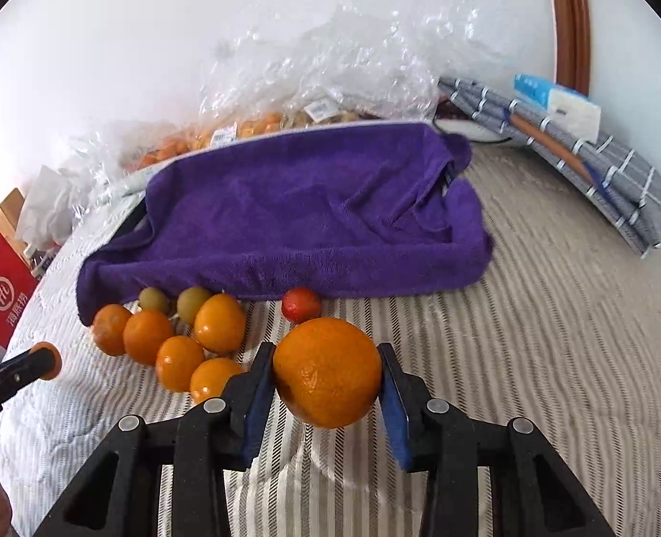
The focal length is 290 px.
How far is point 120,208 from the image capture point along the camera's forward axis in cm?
37.4

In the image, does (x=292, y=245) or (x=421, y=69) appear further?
(x=421, y=69)

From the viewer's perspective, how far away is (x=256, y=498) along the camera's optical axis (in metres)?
0.11

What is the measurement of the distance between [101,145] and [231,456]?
0.45m

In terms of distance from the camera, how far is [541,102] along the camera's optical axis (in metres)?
0.26

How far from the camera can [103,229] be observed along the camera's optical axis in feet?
1.12

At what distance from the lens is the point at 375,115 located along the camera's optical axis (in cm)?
32.0

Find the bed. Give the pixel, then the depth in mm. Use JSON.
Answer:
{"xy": [557, 333], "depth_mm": 138}

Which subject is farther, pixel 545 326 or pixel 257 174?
pixel 257 174

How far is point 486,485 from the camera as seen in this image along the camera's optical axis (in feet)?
0.31

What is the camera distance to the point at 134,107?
42.5 centimetres

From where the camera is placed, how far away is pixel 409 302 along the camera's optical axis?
0.18 meters

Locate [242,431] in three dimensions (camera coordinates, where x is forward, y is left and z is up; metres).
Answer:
(0.066, 0.023, -0.043)

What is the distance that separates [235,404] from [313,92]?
40.0 cm

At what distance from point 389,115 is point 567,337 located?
29.5 cm

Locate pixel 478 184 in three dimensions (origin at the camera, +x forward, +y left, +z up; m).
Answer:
(0.253, -0.145, 0.083)

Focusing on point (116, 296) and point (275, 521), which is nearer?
point (275, 521)

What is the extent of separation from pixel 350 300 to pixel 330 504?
0.401 ft
